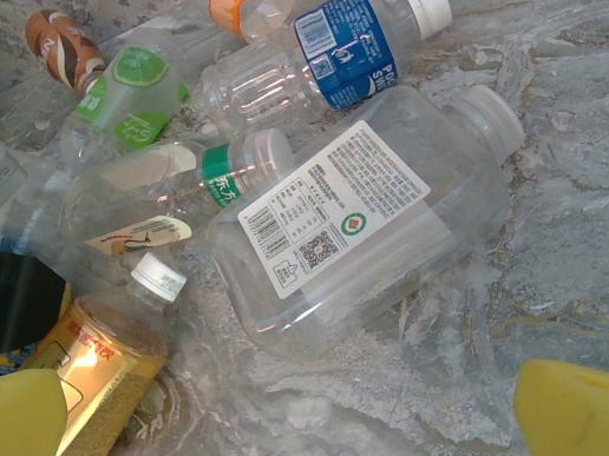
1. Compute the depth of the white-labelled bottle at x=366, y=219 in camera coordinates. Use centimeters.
~21.3 cm
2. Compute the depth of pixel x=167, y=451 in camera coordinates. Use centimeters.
~26.2 cm
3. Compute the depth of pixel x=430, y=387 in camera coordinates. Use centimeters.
~22.1 cm
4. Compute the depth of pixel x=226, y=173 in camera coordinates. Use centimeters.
~27.4 cm
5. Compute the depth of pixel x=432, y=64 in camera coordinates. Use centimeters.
~30.4 cm
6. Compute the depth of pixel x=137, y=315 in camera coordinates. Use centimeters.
~26.2 cm
